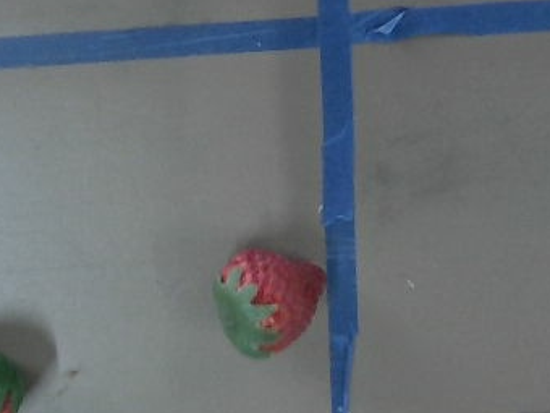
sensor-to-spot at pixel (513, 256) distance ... 25.8 cm
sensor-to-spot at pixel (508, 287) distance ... 26.0 cm
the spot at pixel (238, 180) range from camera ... 24.7 cm
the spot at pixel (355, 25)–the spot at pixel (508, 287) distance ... 10.2 cm
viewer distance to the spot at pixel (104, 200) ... 24.5 cm
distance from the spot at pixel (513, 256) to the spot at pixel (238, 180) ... 9.5 cm
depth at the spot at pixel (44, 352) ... 25.5 cm
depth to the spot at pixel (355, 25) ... 23.8 cm
